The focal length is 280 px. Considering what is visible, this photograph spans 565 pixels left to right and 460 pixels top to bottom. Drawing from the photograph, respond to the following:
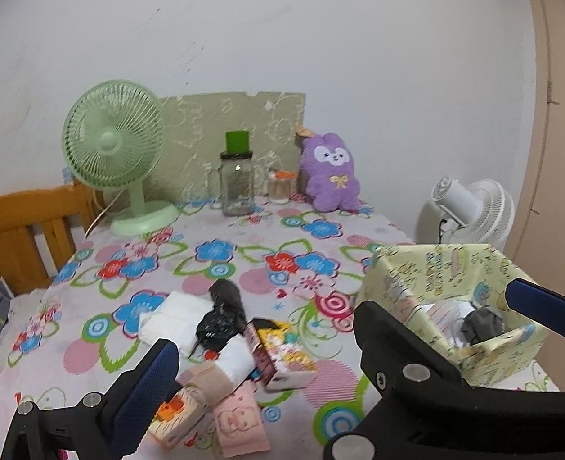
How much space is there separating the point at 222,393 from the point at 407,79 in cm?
88.3

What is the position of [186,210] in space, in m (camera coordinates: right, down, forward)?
(-0.236, -0.051, 0.658)

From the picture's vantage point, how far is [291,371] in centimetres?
21.4

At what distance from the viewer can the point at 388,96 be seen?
0.705m

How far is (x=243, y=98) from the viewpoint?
2.110 feet

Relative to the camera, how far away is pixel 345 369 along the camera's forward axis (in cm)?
25.1

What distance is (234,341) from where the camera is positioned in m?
0.254

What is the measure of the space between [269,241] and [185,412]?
0.355m

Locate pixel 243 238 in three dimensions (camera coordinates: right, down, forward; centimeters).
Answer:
(-7.3, 1.5, 51.5)

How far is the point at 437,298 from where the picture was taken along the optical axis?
1.037 feet

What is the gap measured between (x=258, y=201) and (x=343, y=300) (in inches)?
16.52

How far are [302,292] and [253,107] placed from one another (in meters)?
0.500

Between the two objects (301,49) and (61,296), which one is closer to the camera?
(61,296)

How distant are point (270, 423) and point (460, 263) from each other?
0.292 m

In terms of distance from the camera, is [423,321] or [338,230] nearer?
[423,321]

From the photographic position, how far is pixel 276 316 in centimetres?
32.5

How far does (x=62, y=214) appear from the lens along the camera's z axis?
596mm

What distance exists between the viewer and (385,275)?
248mm

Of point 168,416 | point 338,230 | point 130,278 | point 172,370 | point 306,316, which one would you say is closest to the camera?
point 172,370

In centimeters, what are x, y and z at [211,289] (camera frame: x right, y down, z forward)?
(-8.6, 7.1, 32.4)

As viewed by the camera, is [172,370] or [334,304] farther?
[334,304]

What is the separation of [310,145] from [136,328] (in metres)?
0.564

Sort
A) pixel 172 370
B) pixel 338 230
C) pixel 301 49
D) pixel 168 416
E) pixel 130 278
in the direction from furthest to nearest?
pixel 301 49 > pixel 338 230 > pixel 130 278 > pixel 168 416 > pixel 172 370
